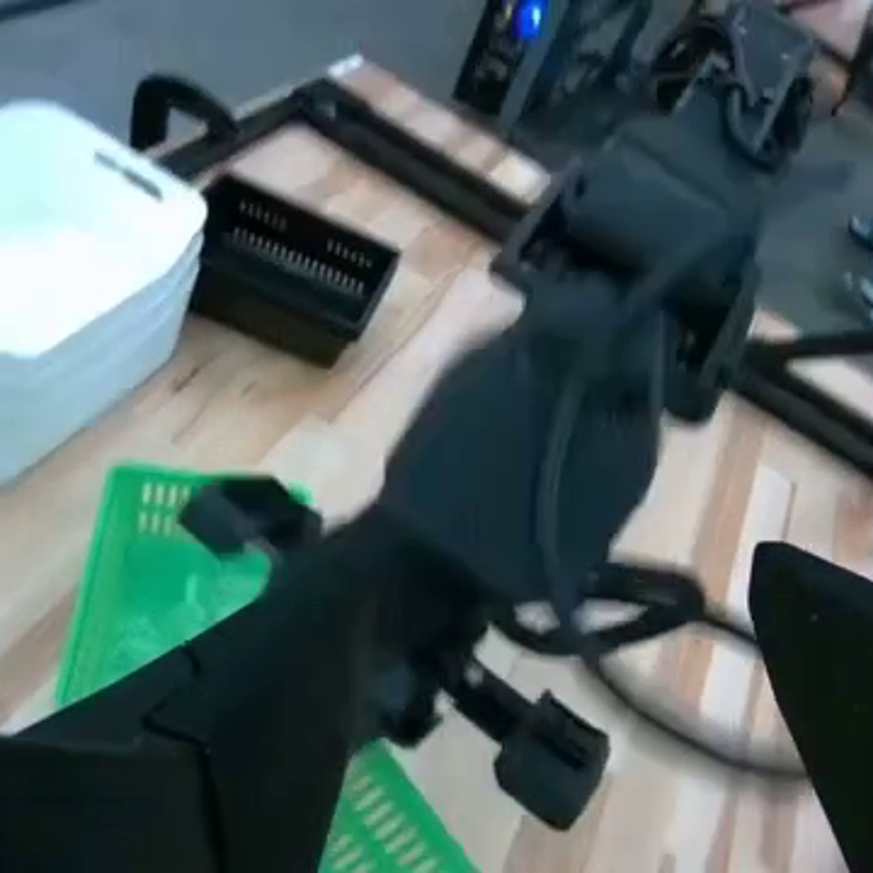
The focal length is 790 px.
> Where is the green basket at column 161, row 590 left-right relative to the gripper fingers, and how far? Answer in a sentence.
Measured left/right from the fingertips, the green basket sits 19.9 centimeters left.
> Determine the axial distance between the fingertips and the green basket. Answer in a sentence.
Looking down the gripper's axis, the fingertips are behind the green basket by 29.5 centimeters.
